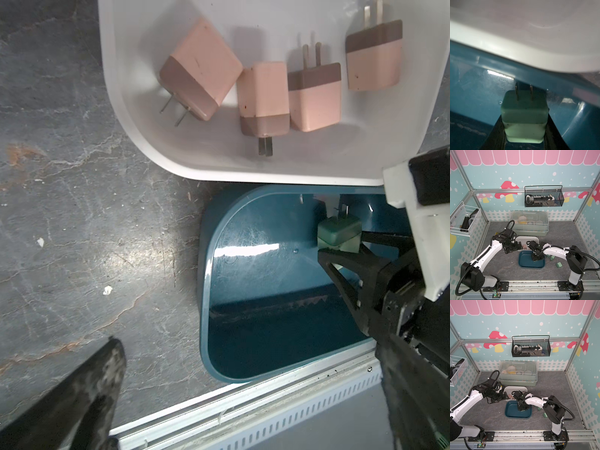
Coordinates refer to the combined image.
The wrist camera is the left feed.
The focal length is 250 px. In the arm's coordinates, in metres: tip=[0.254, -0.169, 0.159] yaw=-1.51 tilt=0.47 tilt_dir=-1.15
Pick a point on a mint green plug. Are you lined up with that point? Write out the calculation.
Mint green plug: at (338, 230)
Spot straight below the gripper: (177, 232)
Error right in the image ≈ 0.151 m
Error up in the image ≈ -0.010 m
Image right, in the arm's axes = (cos(yaw), sin(yaw)) = (cos(-1.51), sin(-1.51)) = (0.061, -0.998)
Image up, in the arm's axes = (-sin(yaw), cos(yaw)) = (0.998, 0.061)
Move = error right × image right + error up × image up = 0.151 × (0.061, -0.998) + (-0.010) × (0.998, 0.061) = (-0.001, -0.151) m
Goal = tip + move = (0.254, -0.169) + (-0.001, -0.151) = (0.253, -0.320) m
Distance to move = √((-0.001)² + (-0.151)²) = 0.151 m
Lined up (within 0.02 m)? 0.151 ≥ 0.02, so no
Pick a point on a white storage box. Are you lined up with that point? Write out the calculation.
White storage box: at (135, 129)
Spot straight below the gripper: (177, 232)
Error right in the image ≈ -0.026 m
Error up in the image ≈ 0.080 m
Image right, in the arm's axes = (cos(yaw), sin(yaw)) = (cos(-1.51), sin(-1.51)) = (0.061, -0.998)
Image up, in the arm's axes = (-sin(yaw), cos(yaw)) = (0.998, 0.061)
Move = error right × image right + error up × image up = -0.026 × (0.061, -0.998) + 0.080 × (0.998, 0.061) = (0.078, 0.031) m
Goal = tip + move = (0.254, -0.169) + (0.078, 0.031) = (0.332, -0.138) m
Distance to move = √(0.078² + 0.031²) = 0.084 m
Lined up (within 0.02 m)? 0.084 ≥ 0.02, so no
